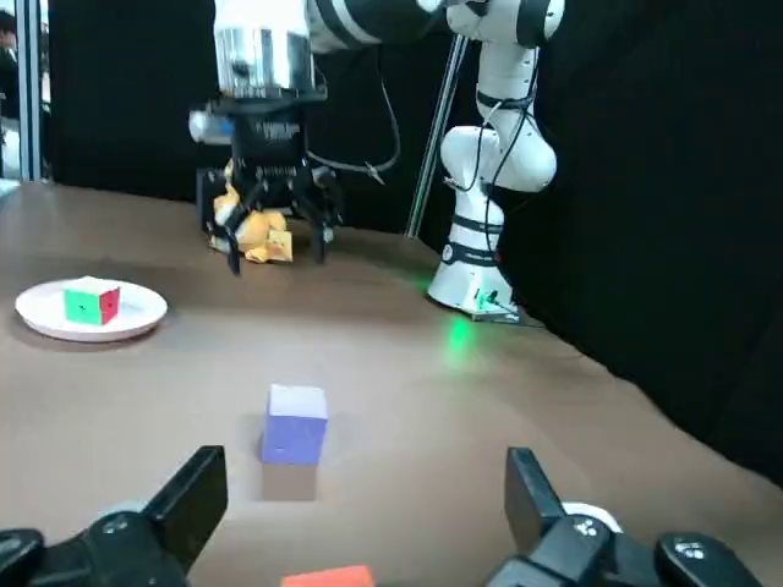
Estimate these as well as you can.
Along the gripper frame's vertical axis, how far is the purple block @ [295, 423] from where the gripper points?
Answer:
11.5 centimetres down
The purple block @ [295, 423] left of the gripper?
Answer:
yes
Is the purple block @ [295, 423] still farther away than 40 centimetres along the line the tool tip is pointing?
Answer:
no
